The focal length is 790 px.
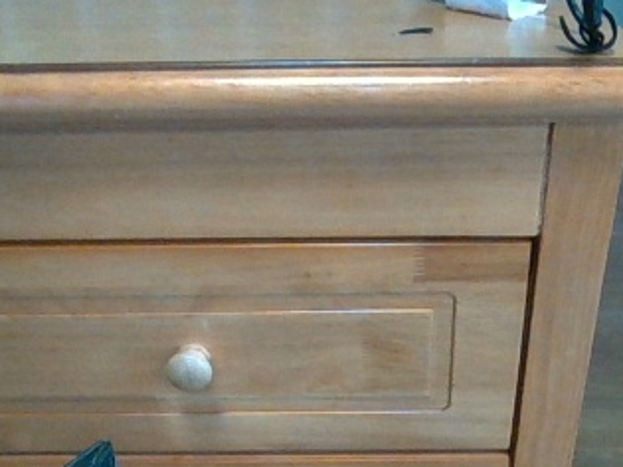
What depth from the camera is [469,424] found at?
0.464m

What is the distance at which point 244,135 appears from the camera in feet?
1.268

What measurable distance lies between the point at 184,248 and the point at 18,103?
10.6 cm

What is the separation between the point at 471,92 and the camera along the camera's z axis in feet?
1.175

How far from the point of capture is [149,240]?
423 millimetres

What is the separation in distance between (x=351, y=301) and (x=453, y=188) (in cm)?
8.6

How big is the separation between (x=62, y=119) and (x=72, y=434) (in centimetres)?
20.8

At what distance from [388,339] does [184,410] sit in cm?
13.2

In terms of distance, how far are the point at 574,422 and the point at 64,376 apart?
0.995 feet

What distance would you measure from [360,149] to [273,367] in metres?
0.142

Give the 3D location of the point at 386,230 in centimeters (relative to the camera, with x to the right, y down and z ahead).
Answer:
(3.9, -0.1, 40.6)

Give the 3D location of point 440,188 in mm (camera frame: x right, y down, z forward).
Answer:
(64, -22, 392)

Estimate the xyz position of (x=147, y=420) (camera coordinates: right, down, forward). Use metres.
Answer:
(-0.099, 0.113, 0.477)

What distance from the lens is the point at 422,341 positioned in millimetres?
437

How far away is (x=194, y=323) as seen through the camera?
0.440 meters

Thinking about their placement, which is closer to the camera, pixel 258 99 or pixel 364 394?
pixel 258 99

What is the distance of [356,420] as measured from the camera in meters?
0.468

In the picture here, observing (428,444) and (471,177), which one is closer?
(471,177)

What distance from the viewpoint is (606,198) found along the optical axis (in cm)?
38.8

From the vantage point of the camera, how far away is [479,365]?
44.2cm

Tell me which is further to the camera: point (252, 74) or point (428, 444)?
point (428, 444)
